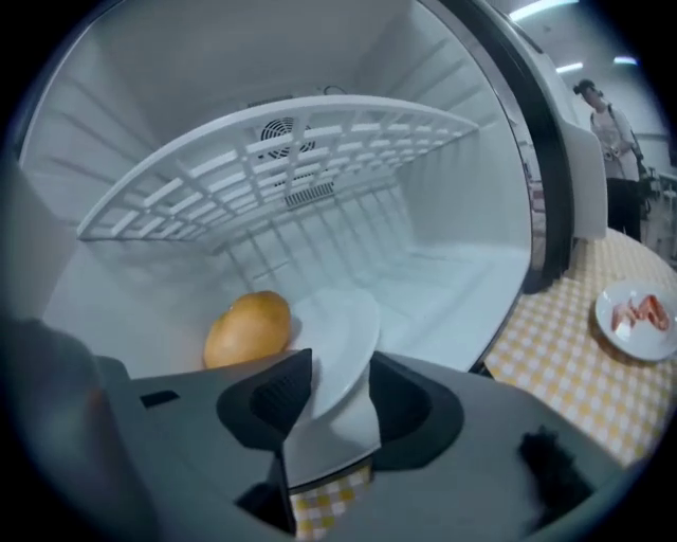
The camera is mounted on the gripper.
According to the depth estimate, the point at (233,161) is 2.8 inches from the camera.
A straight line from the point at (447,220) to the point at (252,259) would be 11.7 inches long.
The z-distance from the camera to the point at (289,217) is 8.3 inches.
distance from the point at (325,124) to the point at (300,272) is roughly 9.5 inches
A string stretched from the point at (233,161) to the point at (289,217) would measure 5.5 inches.
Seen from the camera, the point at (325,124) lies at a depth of 8.0 inches.
